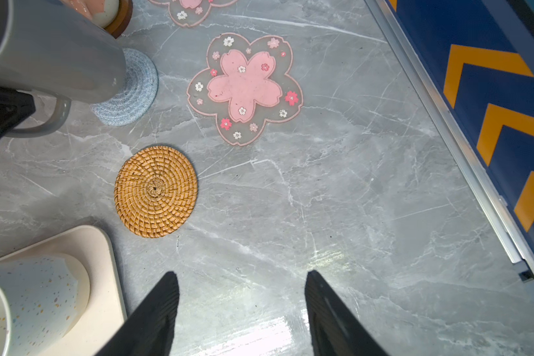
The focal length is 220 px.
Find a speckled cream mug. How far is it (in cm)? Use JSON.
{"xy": [8, 306], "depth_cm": 17.5}
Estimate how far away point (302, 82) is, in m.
0.292
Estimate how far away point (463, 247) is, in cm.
24.0
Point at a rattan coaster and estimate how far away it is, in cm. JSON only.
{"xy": [156, 180], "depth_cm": 27.9}
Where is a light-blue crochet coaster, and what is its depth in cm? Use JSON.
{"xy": [117, 112], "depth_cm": 30.2}
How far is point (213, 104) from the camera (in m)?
0.296
